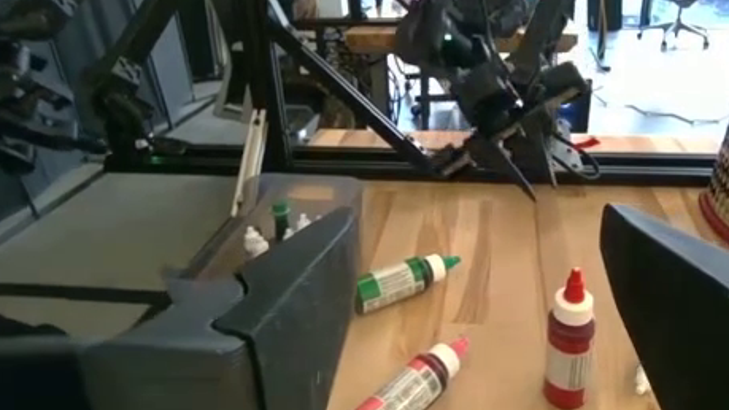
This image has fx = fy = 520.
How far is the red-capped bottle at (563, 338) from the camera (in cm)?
36.3
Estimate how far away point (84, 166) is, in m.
2.801
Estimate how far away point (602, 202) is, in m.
0.685
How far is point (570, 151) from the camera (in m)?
0.740
